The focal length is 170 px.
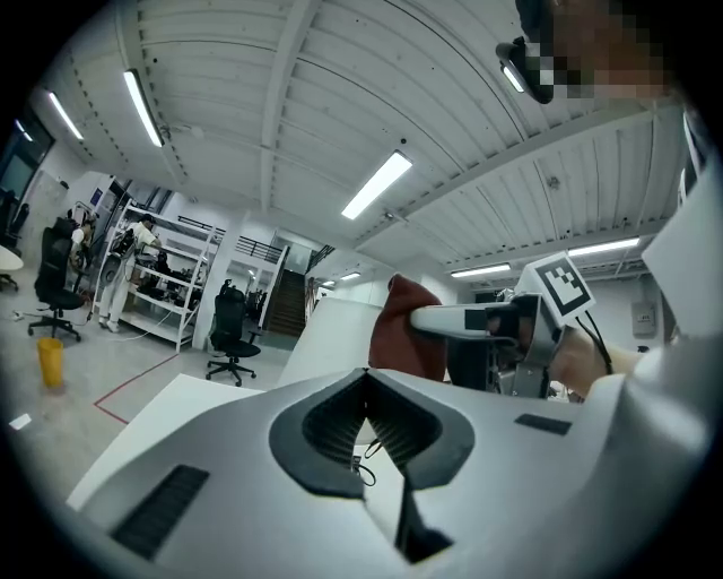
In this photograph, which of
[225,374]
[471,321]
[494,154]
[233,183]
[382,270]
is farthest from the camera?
[382,270]

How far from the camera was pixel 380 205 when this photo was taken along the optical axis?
2409 millimetres

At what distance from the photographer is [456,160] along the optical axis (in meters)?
1.401

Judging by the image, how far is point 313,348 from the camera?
0.216m

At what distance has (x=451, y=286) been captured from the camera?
3.723m

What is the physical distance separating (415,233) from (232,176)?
130.47 inches

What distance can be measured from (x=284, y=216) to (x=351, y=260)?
211.6 centimetres

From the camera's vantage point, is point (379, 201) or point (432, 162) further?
point (379, 201)

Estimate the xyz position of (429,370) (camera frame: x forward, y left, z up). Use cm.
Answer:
(16.3, -7.2, -8.6)

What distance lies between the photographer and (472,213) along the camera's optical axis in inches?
80.53

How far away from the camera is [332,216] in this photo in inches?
115.66

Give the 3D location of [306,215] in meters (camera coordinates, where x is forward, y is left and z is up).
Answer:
(3.027, 1.048, 1.408)

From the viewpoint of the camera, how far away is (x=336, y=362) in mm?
202

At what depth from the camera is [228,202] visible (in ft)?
8.153

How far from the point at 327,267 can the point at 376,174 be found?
12.342 ft

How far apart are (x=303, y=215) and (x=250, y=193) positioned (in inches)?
42.62

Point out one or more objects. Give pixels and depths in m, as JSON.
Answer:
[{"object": "cloth", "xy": [404, 331], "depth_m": 0.174}, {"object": "shade", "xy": [327, 340], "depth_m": 0.214}]

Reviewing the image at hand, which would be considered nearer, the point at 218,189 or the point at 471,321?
the point at 471,321
